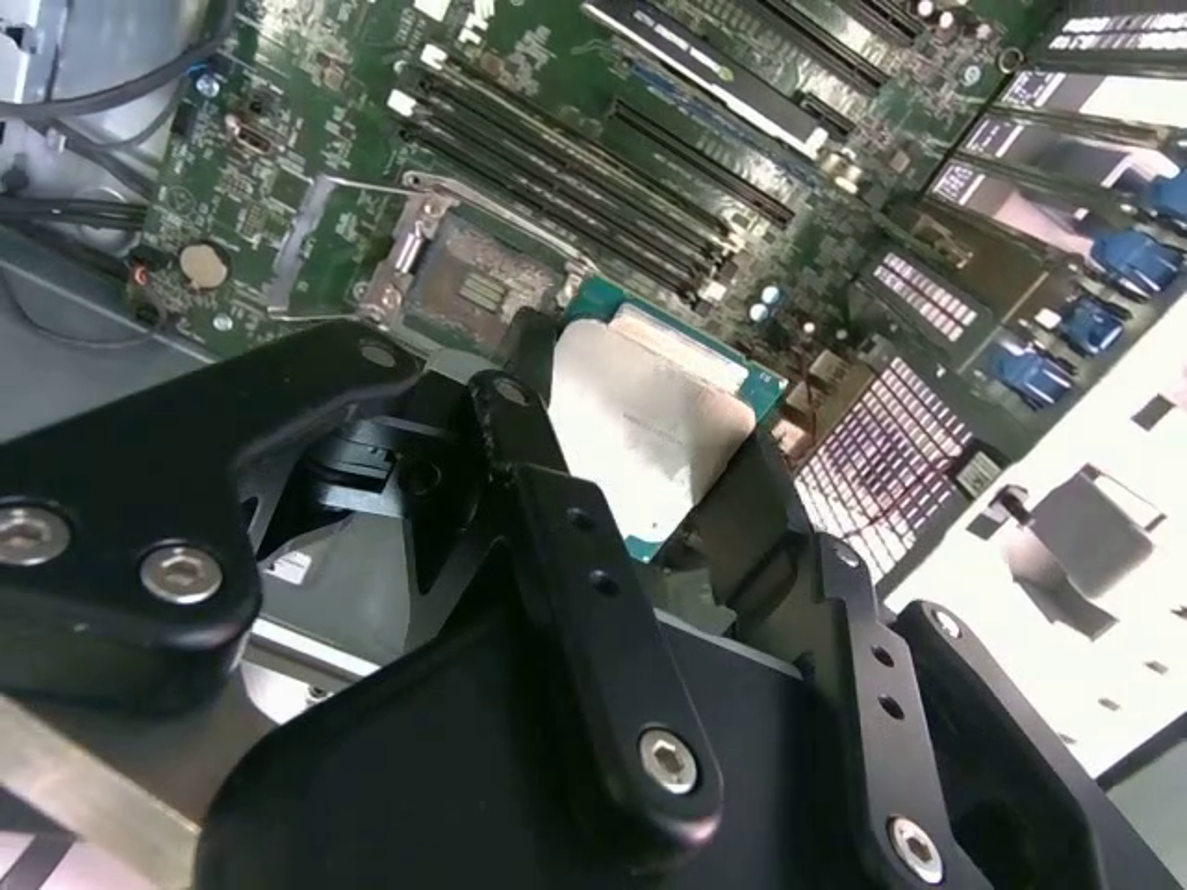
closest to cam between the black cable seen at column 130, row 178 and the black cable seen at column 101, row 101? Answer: the black cable seen at column 101, row 101
